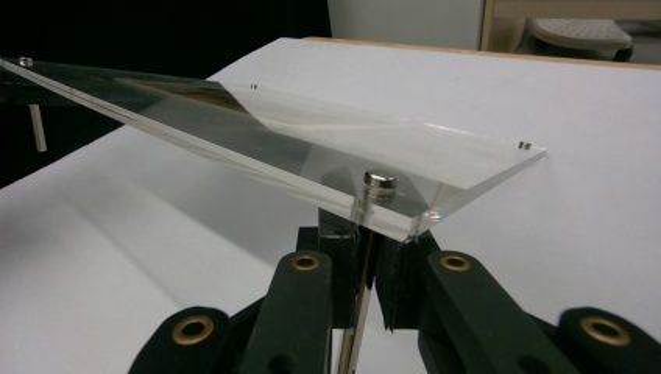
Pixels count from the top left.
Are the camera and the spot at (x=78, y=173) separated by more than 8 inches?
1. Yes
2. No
1

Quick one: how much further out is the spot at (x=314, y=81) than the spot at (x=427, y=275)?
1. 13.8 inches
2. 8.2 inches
1

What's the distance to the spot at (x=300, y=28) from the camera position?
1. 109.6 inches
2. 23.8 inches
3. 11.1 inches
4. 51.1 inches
4

